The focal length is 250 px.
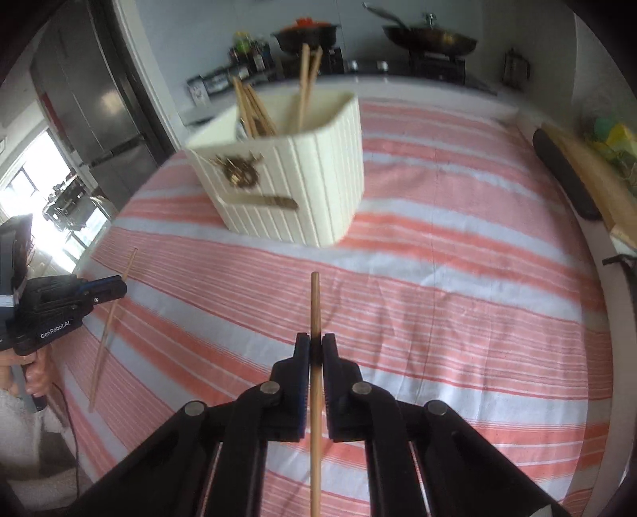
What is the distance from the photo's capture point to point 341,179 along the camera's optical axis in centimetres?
21.7

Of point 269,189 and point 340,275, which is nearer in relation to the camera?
point 269,189

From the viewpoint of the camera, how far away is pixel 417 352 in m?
0.178

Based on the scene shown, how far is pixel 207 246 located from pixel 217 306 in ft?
0.298

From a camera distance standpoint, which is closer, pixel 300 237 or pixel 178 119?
pixel 300 237

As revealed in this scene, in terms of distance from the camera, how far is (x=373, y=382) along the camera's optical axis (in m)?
0.173

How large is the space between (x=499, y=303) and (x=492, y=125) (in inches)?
18.71

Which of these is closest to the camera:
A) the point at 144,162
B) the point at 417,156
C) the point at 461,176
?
the point at 461,176

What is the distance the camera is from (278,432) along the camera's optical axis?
0.063 m

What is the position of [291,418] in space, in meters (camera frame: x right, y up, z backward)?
(-0.007, -0.045, -0.066)

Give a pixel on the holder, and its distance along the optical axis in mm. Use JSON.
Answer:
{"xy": [287, 187], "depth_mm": 190}

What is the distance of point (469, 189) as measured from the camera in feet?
0.854

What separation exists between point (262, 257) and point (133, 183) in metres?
1.220

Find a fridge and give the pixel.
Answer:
(100, 119)

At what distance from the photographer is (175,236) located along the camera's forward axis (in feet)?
1.029

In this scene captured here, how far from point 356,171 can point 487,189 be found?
190mm

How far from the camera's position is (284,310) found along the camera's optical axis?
0.725 ft

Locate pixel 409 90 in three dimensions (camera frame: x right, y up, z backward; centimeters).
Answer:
(22.6, 43.7, -42.3)

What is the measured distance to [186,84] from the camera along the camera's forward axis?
0.591m
